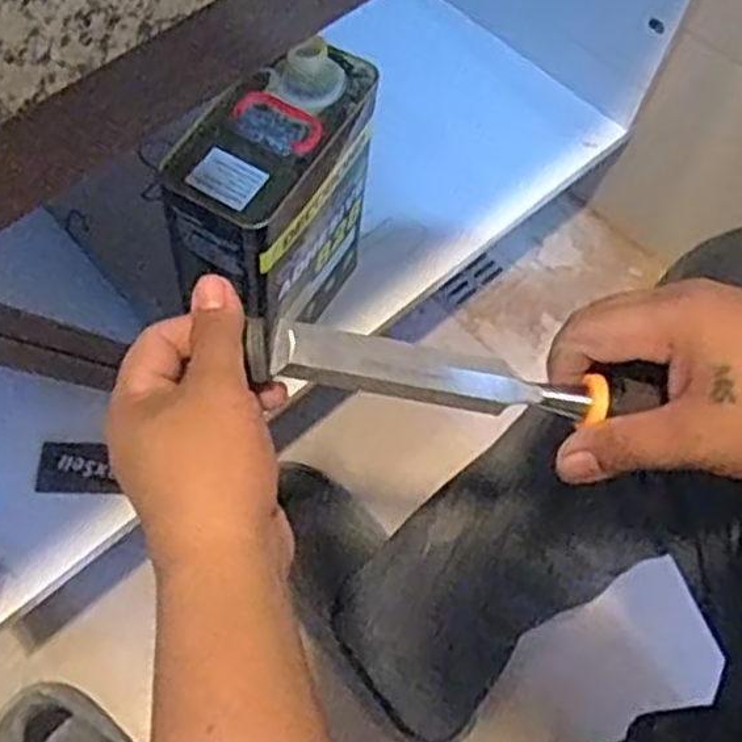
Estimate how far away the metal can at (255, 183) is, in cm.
69.8
